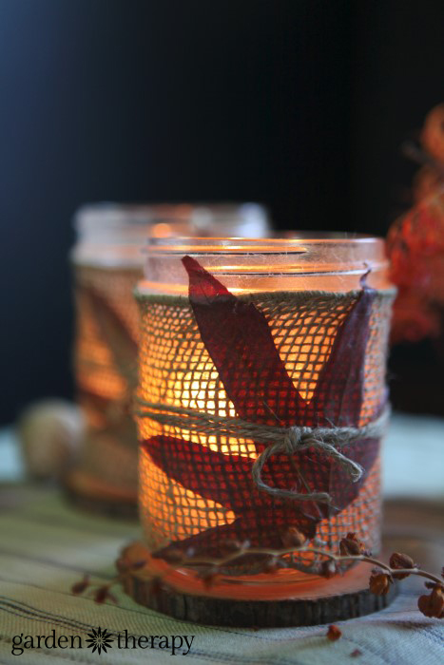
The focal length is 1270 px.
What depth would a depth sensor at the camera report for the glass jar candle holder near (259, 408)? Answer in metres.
0.422
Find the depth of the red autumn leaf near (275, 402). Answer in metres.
0.422
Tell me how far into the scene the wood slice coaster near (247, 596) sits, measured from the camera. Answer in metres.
0.426
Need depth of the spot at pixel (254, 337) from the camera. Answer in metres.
0.422
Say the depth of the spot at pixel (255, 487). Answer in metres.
0.421
